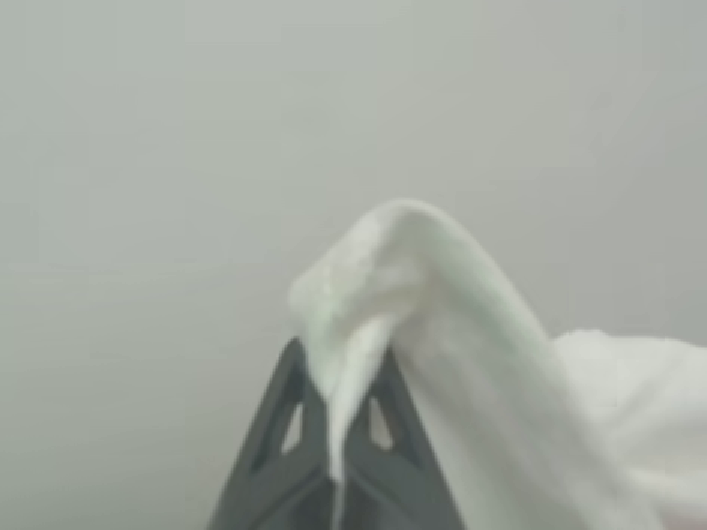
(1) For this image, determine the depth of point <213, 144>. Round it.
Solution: Estimated at 21 inches.
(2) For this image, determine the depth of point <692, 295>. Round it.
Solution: Estimated at 26 inches.
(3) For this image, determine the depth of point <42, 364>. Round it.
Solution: Estimated at 22 inches.
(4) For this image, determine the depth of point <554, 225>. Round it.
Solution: Estimated at 24 inches.
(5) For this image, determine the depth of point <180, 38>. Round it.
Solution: Estimated at 20 inches.
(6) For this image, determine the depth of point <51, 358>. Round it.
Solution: Estimated at 22 inches.
